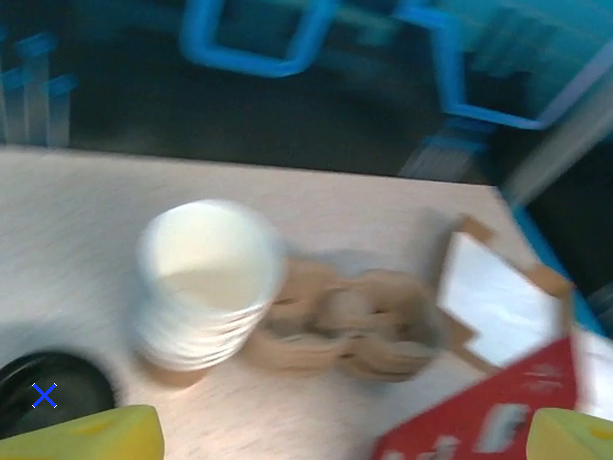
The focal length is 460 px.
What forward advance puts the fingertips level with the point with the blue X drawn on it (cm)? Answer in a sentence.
Looking down the gripper's axis, the fingertips are behind the point with the blue X drawn on it by 17.8cm.
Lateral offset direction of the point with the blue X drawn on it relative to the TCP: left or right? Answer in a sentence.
To reach the point with the blue X drawn on it, the hand has to go left.
